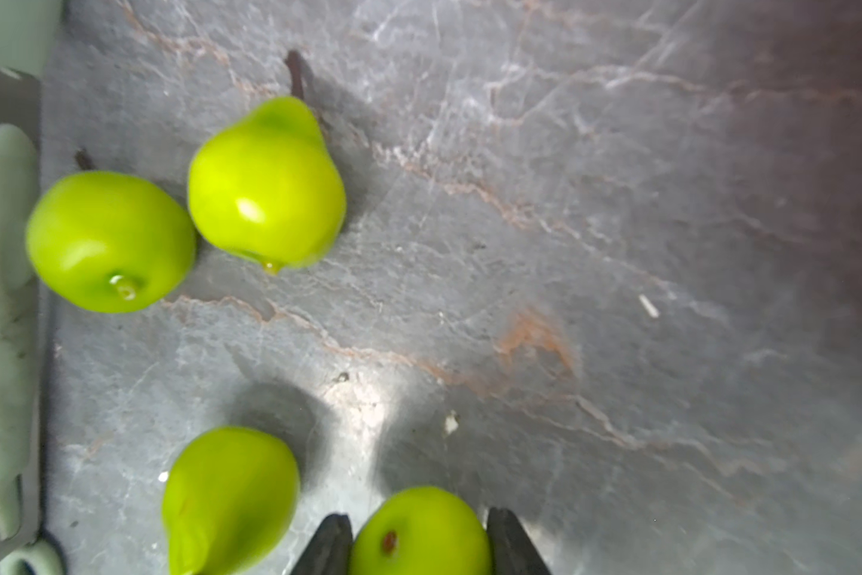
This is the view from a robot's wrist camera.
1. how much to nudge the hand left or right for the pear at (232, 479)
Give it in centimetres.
Approximately 4.3 centimetres left.
